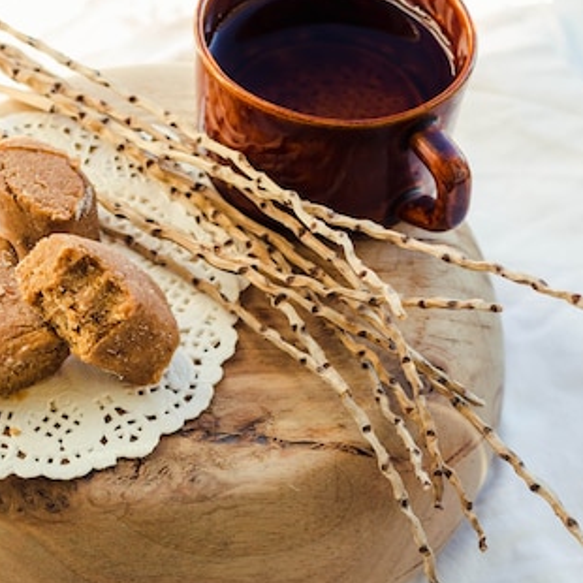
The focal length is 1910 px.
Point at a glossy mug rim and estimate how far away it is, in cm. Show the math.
Location: (412, 4)
Opposite edges: (198, 15), (476, 46)
Size in the image = √((476 - 198)² + (46 - 15)²) = 280 px
Actual size ≈ 8.8 cm
Depth = focal length · actual size / size in the image = 1910 · 8.8 / 280 = 60.0 cm
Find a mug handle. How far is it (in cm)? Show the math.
Location: (444, 177)
Opposite edges: (437, 232), (439, 125)
Size in the image = √((439 - 437)² + (232 - 125)²) = 107 px
Actual size ≈ 3.2 cm
Depth = focal length · actual size / size in the image = 1910 · 3.2 / 107 = 57.1 cm
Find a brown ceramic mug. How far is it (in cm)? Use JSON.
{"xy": [339, 78], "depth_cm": 60.8}
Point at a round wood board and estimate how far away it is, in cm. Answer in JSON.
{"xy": [198, 501], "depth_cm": 55.5}
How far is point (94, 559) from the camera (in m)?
0.56
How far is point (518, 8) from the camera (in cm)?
77.2
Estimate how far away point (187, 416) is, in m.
0.56
